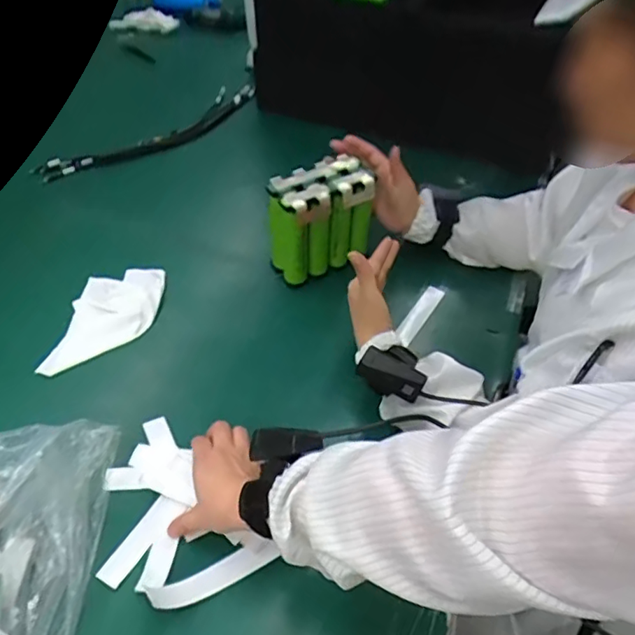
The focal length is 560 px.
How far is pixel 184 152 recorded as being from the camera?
3.247 ft

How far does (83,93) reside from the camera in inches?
42.82

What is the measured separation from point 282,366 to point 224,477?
0.731 feet

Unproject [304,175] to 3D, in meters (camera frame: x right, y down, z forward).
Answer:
(-0.016, -0.180, 0.714)

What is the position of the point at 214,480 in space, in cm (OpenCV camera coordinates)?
(-9.6, 15.2, 52.1)

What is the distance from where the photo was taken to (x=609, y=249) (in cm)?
53.7

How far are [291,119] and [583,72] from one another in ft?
2.341

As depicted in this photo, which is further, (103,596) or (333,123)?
(333,123)

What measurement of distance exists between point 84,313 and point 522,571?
0.626 m

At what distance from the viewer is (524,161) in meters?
0.816

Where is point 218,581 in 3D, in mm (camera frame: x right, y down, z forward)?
(-93, 248, 527)

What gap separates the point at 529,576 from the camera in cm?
29.7

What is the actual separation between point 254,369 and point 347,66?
50.6 centimetres

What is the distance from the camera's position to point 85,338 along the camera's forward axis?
71.6 cm

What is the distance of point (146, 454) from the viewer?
61.4 cm

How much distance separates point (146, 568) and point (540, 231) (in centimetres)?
66.0

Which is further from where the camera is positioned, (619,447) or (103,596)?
(103,596)

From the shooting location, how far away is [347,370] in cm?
67.9

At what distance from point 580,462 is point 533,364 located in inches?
11.67

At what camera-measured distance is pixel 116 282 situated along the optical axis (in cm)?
78.6

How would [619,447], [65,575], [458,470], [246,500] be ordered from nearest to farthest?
[619,447] < [458,470] < [246,500] < [65,575]

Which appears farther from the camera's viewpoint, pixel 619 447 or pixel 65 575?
pixel 65 575

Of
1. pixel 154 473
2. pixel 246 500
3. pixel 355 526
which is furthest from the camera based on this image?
pixel 154 473
